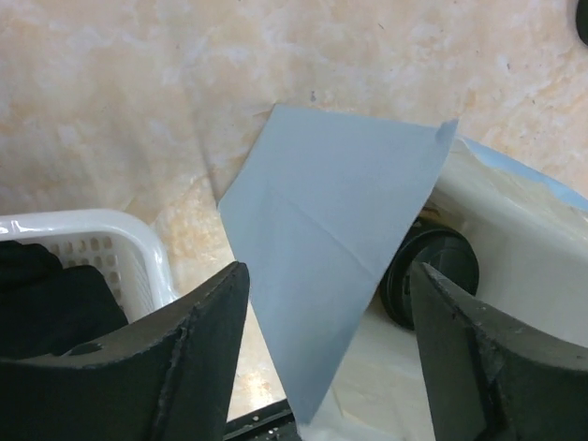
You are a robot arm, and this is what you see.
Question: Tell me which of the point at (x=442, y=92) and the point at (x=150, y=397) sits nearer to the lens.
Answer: the point at (x=150, y=397)

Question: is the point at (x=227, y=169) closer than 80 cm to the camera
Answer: yes

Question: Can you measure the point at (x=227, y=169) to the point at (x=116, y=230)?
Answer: 13.3 cm

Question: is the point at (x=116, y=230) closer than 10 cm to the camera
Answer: no

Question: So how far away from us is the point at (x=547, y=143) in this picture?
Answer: 45.8 cm

